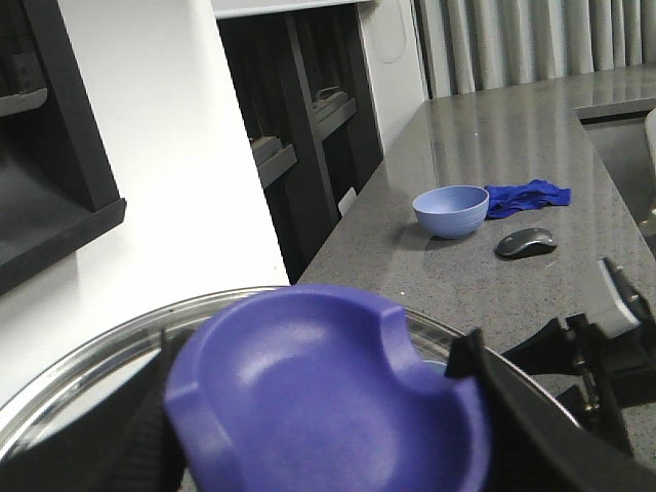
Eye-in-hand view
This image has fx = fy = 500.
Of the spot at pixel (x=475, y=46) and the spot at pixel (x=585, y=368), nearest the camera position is the spot at pixel (x=585, y=368).
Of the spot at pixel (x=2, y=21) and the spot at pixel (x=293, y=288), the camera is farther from the spot at pixel (x=2, y=21).
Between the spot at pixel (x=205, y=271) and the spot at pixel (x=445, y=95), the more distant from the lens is the spot at pixel (x=445, y=95).
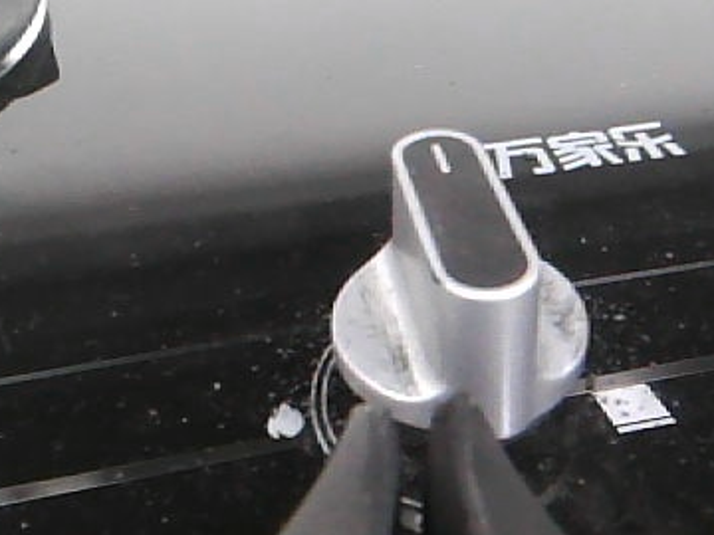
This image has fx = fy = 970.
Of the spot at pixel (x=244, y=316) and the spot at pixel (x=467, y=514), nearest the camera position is the spot at pixel (x=467, y=514).
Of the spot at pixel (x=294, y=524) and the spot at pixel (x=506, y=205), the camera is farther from the spot at pixel (x=506, y=205).
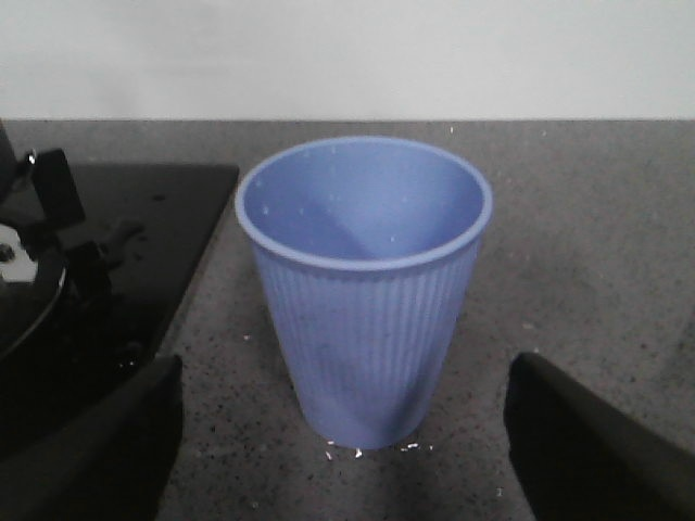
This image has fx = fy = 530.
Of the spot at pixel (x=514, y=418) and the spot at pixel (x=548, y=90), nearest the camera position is the spot at pixel (x=514, y=418).
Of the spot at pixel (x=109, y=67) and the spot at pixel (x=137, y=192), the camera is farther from the spot at pixel (x=109, y=67).
